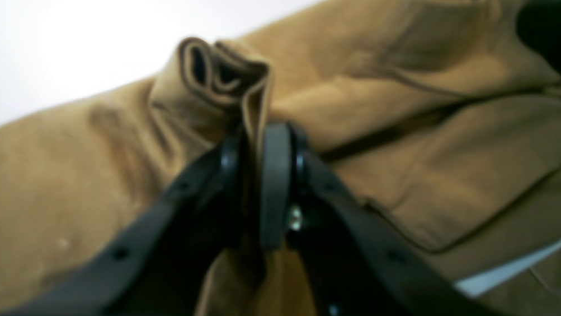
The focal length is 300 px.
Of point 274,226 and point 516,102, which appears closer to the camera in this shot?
point 274,226

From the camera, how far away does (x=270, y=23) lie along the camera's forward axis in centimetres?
16.4

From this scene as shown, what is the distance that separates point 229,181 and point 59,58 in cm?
14.2

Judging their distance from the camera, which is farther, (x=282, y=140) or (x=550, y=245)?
(x=550, y=245)

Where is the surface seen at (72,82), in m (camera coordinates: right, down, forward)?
(-0.116, -0.042, 0.161)

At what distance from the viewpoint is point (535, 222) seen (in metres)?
0.154

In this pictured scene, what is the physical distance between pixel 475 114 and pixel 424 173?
36 mm

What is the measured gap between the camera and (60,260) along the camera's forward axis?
138 millimetres

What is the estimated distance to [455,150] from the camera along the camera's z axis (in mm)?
141

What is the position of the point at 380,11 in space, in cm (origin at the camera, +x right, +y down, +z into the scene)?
(4.8, -7.1, 15.1)

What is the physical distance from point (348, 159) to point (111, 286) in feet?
0.363

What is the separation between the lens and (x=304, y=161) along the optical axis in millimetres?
98

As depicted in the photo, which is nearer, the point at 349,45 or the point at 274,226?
the point at 274,226

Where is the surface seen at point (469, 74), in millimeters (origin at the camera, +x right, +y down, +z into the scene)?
(83, -37, 139)

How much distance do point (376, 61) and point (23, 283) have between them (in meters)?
0.196

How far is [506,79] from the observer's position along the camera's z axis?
140 mm

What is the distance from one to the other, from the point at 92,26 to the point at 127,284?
166 millimetres

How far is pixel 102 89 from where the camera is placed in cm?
16.1

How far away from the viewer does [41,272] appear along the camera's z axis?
13.7 cm

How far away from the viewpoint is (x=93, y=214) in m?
0.141

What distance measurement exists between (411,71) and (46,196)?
183mm
